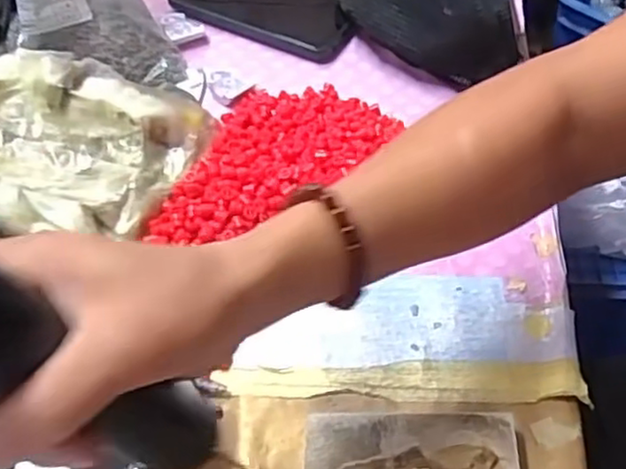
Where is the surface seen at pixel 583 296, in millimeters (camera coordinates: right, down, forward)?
(362, 84, 876)

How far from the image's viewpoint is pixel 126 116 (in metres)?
0.507

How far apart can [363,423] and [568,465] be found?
0.122 metres

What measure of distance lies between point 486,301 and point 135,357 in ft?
0.913

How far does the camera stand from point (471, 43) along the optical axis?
52.8 centimetres

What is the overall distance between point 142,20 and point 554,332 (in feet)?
1.418

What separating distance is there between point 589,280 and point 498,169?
0.653 meters

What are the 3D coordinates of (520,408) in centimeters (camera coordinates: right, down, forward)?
(12.5, 10.5, 40.0)

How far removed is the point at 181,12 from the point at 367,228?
0.430m

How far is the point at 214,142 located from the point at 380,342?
20.8 cm

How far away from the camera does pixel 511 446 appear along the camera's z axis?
364mm

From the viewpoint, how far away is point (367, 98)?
0.562m

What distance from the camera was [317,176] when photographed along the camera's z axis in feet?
1.638

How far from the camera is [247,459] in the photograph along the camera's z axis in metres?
0.399

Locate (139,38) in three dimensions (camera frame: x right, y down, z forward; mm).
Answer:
(-146, -168, 607)

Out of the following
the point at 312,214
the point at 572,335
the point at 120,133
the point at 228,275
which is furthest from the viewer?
the point at 120,133

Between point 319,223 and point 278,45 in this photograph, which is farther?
point 278,45

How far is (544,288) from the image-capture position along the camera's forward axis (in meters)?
0.443

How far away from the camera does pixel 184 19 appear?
63.1 centimetres

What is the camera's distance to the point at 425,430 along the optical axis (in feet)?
1.221

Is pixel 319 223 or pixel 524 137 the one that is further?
pixel 524 137

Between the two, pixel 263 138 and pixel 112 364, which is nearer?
pixel 112 364

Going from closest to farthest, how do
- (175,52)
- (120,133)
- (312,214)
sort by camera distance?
(312,214), (120,133), (175,52)
